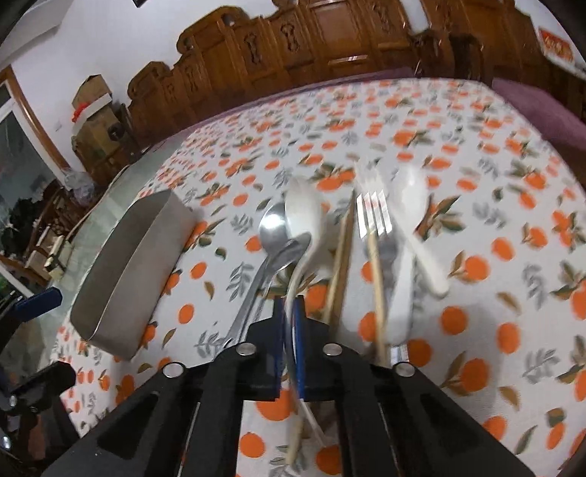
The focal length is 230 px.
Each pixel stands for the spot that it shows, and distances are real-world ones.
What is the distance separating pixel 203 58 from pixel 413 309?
1582 mm

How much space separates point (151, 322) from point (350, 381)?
0.732 ft

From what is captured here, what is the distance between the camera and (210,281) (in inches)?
8.26

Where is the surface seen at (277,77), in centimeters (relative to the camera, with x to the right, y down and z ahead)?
(-7.5, -84.9, 102.6)

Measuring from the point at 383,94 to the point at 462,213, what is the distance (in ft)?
1.11

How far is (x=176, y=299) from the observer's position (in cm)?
21.1

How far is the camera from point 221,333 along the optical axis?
170 millimetres

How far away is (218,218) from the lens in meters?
0.27

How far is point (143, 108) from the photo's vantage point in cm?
137.9

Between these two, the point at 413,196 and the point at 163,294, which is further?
the point at 163,294

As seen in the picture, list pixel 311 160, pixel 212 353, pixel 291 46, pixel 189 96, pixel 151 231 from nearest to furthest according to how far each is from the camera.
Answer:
1. pixel 212 353
2. pixel 151 231
3. pixel 311 160
4. pixel 291 46
5. pixel 189 96

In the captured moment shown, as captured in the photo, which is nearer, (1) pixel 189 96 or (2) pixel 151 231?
(2) pixel 151 231

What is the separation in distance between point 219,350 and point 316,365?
0.12 m

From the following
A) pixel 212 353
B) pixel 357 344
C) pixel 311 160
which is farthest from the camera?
pixel 311 160

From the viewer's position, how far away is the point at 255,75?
104.8 cm

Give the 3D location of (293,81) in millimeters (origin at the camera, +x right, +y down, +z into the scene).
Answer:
(6, -811, 1013)

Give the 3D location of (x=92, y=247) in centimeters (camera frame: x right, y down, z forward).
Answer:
(-52.6, 1.7, 44.7)

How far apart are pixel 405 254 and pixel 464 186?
0.11m

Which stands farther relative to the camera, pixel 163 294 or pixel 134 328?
pixel 163 294

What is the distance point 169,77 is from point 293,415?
1818mm

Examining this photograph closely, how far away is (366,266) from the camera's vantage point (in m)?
0.17

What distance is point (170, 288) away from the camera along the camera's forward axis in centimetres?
22.4

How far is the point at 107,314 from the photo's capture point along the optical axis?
0.16 metres
